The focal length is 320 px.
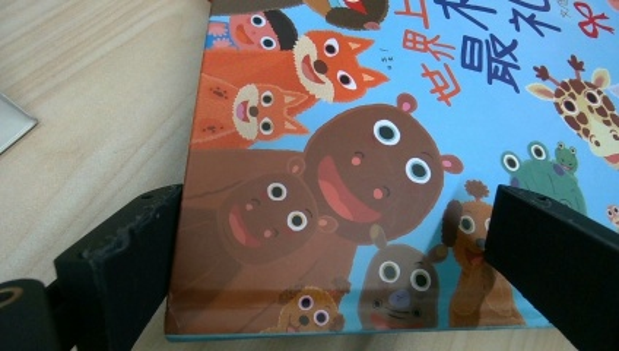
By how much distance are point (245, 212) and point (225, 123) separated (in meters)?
0.025

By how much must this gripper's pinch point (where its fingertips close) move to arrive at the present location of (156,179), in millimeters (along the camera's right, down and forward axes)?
(-66, -6, 4)

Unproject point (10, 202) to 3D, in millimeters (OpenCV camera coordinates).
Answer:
(-99, 9, 104)

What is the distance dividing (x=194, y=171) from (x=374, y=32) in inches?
2.91

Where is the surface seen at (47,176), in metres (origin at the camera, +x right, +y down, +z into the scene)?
(-0.091, 0.000, 0.109)

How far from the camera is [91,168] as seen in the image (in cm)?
11.3

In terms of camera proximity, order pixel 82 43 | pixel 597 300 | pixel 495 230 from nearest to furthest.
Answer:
pixel 597 300
pixel 495 230
pixel 82 43

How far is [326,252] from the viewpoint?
81 millimetres

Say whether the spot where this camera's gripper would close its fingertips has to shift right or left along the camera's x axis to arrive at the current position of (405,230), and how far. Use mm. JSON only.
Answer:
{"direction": "right", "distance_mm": 17}

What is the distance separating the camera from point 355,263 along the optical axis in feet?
0.269

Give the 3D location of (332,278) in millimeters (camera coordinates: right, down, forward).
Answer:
(6, 26, 80)

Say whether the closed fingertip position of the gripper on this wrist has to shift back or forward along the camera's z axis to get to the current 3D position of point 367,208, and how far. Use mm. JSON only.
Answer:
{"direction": "back", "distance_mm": 27}

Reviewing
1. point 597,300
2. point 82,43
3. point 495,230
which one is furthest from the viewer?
point 82,43

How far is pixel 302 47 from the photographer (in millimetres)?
98

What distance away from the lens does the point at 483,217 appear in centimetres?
9.5

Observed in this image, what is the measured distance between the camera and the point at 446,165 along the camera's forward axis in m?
0.097

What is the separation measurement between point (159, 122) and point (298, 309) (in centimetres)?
9.1

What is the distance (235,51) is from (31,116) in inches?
3.18

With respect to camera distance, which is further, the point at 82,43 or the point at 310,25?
the point at 82,43

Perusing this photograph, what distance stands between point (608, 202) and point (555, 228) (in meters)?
0.062

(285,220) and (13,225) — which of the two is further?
(13,225)

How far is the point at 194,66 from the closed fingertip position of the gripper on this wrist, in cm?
8.3

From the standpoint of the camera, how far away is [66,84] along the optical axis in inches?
4.76

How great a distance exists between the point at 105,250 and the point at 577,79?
6.81 inches

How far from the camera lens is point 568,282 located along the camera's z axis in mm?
67

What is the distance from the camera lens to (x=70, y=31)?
128 millimetres
